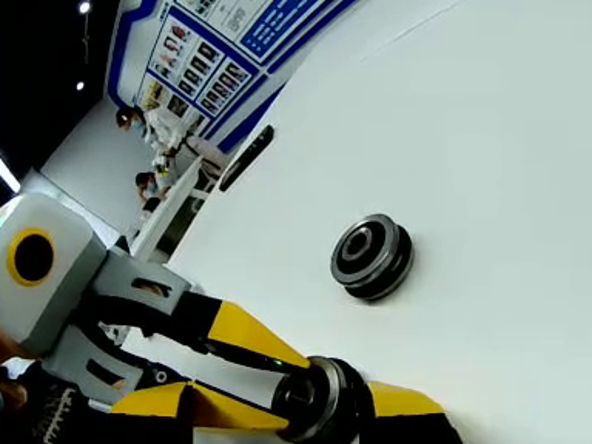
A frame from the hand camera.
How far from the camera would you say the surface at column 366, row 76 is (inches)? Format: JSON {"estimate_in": 15.6}
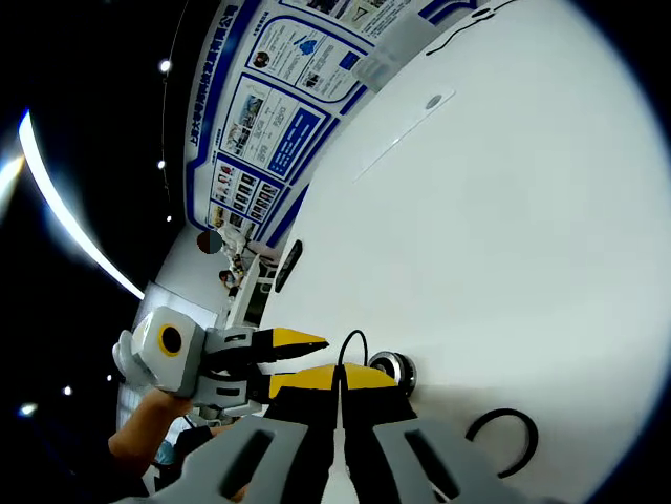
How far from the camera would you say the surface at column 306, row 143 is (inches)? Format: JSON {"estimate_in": 83.2}
